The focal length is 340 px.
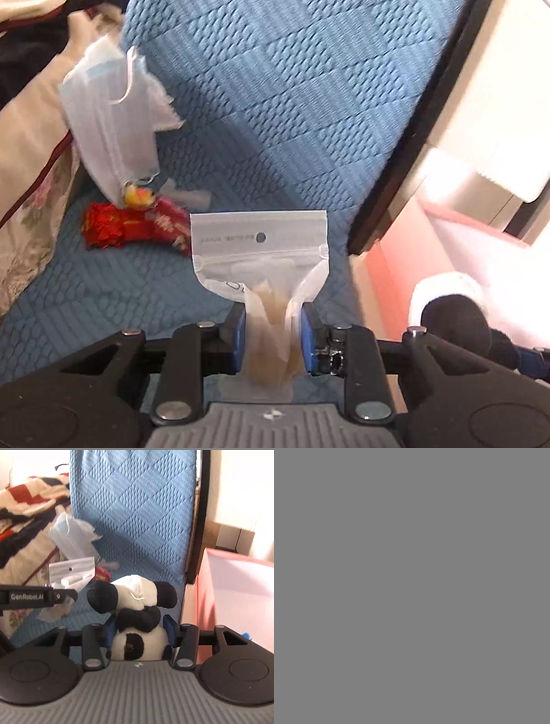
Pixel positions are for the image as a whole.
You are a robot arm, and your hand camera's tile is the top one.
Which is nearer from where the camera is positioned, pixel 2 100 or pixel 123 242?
pixel 2 100

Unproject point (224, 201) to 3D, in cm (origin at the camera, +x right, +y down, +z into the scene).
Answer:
(-6.6, -2.9, 44.0)

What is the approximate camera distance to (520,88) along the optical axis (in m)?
0.353

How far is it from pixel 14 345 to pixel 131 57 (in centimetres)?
27.1

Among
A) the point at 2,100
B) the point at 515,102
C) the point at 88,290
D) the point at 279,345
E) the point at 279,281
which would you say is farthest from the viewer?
the point at 515,102

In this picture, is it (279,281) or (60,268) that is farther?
(60,268)

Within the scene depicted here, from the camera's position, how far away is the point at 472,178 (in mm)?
843

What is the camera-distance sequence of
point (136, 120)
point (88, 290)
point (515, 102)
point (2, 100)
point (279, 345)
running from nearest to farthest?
point (279, 345)
point (2, 100)
point (88, 290)
point (136, 120)
point (515, 102)

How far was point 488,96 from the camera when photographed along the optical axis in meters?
0.362

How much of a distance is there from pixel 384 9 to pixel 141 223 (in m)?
0.356

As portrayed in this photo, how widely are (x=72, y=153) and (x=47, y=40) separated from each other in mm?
129

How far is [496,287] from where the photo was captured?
1.747 feet

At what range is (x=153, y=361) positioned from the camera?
87 mm

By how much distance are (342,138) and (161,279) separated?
0.261 metres

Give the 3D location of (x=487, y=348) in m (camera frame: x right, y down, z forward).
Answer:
(0.108, 0.062, 0.137)

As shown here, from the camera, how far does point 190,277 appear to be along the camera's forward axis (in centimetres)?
33.8

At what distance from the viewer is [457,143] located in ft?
1.317

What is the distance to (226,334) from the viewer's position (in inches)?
3.96

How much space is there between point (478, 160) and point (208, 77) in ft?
1.246

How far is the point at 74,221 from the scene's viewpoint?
12.89 inches

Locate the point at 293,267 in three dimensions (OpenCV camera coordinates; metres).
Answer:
(0.009, 0.022, 0.173)

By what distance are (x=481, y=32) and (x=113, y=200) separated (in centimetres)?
48.9

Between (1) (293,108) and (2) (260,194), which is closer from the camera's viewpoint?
(1) (293,108)
